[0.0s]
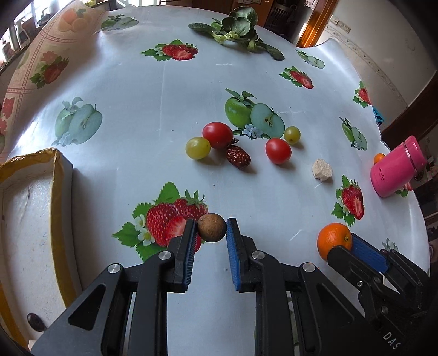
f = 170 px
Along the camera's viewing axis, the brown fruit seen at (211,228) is 10.7 centimeters out.
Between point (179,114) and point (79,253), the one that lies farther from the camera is point (179,114).
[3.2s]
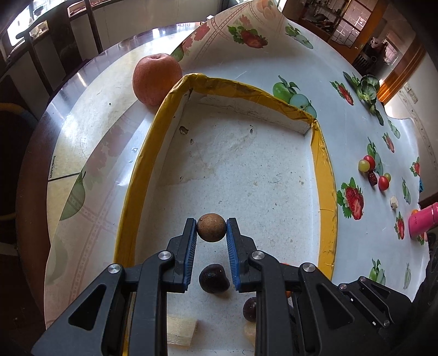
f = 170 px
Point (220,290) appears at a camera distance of 11.9 centimeters.
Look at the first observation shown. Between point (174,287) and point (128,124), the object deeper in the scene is point (128,124).
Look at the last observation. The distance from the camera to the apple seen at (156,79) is 16.5 centimeters.
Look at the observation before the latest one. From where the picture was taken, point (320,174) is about 18.3 centimeters away.
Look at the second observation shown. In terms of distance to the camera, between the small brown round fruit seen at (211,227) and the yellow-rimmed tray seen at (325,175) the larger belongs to the yellow-rimmed tray.
